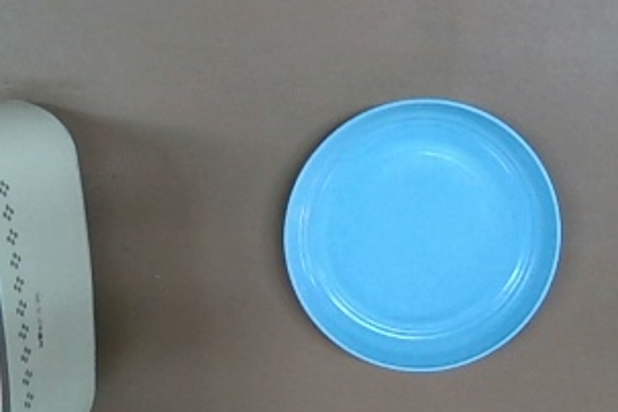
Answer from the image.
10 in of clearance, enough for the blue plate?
yes
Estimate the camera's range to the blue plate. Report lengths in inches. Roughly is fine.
approximately 23 in
